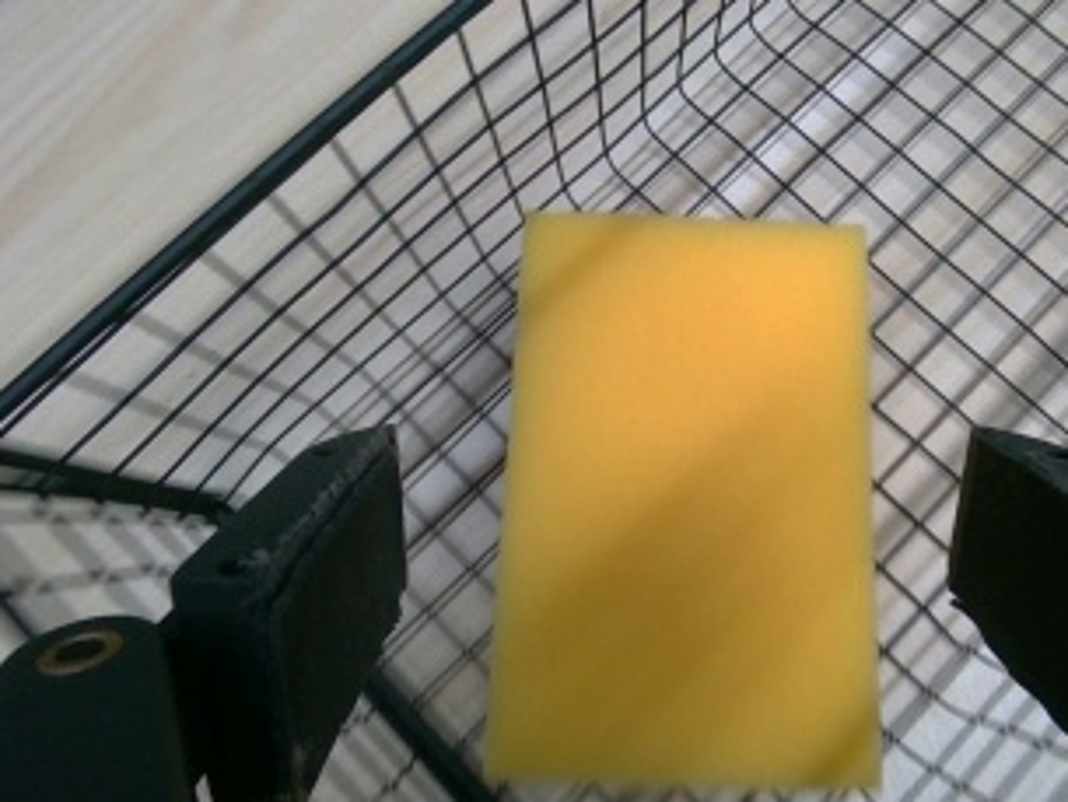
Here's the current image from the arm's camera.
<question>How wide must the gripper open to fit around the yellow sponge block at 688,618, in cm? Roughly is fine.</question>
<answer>Somewhere near 6 centimeters.</answer>
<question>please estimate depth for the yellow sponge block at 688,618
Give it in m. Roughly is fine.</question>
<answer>Estimated at 0.13 meters.</answer>
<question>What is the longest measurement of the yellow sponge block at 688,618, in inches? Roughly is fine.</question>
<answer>That's around 4 inches.</answer>
